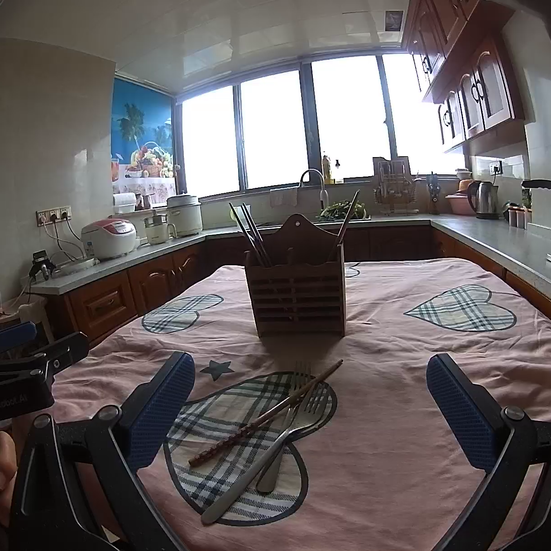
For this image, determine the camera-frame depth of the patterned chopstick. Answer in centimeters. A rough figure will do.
About 26 cm
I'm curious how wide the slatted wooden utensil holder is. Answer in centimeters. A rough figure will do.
About 15 cm
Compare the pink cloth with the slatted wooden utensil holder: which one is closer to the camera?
The pink cloth
